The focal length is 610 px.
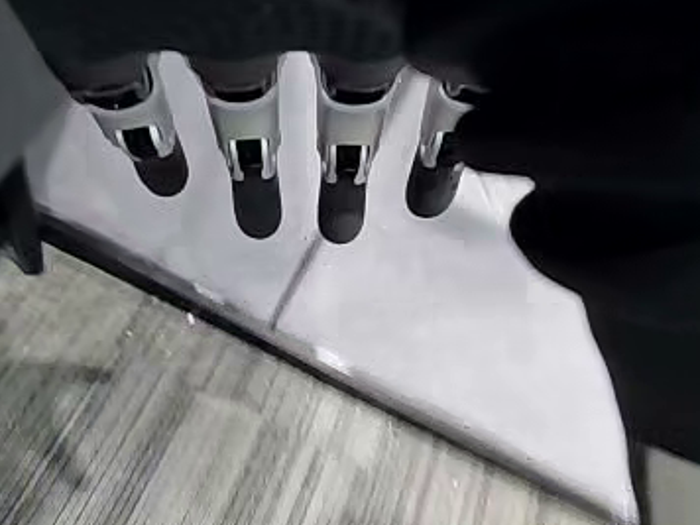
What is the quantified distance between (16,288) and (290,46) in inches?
24.81

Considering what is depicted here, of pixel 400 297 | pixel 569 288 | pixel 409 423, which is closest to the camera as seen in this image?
pixel 569 288

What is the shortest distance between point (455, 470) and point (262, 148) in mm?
537

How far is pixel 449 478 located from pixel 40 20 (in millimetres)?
631

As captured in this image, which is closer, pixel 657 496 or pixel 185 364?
pixel 657 496

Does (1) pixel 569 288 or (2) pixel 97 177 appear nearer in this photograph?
(1) pixel 569 288

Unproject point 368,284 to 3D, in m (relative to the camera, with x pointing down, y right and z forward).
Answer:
(0.019, 0.015, 0.513)

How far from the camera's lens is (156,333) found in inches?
24.94

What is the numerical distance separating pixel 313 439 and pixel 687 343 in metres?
0.588

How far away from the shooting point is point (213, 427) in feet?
1.984

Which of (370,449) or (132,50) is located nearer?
(132,50)

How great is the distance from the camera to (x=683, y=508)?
8.6cm

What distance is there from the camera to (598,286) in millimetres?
71

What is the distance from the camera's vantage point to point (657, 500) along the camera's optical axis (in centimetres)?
8.9

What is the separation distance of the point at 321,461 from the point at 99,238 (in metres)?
0.329

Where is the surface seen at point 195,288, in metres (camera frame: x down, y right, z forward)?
(0.028, -0.163, 0.640)

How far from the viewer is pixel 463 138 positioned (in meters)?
0.077

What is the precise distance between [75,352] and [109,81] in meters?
0.547

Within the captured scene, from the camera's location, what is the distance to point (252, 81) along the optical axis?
166 mm

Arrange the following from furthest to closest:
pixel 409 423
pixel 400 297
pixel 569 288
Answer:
pixel 409 423 > pixel 400 297 > pixel 569 288

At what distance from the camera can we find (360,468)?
2.044ft

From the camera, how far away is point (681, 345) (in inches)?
2.74

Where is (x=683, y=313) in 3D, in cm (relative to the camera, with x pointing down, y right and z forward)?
(0.6, 3.5, 6.6)
